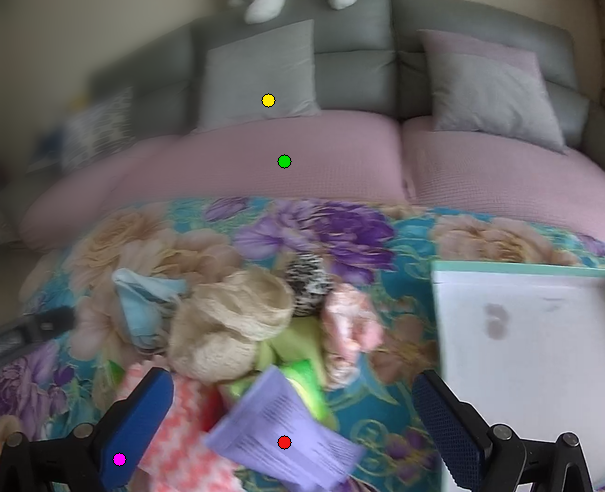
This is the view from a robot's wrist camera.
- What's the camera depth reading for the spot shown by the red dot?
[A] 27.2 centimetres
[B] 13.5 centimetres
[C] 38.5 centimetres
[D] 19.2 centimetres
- [B] 13.5 centimetres
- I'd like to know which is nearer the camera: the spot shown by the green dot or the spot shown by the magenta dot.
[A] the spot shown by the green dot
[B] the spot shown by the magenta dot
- [B] the spot shown by the magenta dot
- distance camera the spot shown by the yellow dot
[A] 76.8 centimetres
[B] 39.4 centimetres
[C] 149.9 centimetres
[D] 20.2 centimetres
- [A] 76.8 centimetres
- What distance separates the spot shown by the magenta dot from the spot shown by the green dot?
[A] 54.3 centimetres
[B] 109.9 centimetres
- [A] 54.3 centimetres
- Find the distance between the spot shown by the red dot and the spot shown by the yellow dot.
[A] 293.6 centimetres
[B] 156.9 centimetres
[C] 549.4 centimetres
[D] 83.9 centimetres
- [D] 83.9 centimetres
